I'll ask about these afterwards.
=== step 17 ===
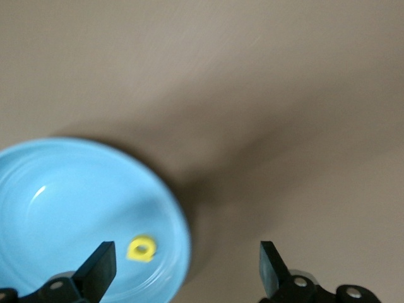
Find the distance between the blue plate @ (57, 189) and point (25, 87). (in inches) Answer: 3.5
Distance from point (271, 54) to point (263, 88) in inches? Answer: 1.1
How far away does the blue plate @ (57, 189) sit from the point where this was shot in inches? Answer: 8.5
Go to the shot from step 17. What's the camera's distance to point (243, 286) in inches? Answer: 9.9
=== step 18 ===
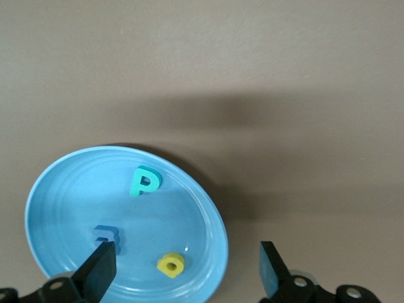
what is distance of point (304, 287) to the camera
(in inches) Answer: 3.9
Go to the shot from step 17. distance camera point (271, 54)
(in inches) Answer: 7.5
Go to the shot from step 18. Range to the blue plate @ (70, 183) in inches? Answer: 9.2
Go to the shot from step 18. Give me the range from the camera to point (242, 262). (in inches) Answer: 10.0
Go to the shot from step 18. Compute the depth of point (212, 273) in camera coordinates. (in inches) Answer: 9.5
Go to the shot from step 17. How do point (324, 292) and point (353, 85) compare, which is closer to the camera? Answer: point (324, 292)
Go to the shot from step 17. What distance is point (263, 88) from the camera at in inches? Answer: 7.8
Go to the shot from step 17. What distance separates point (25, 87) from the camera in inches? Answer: 7.8
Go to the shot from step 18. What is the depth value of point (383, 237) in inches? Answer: 9.1
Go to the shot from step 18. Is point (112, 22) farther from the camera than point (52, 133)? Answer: no
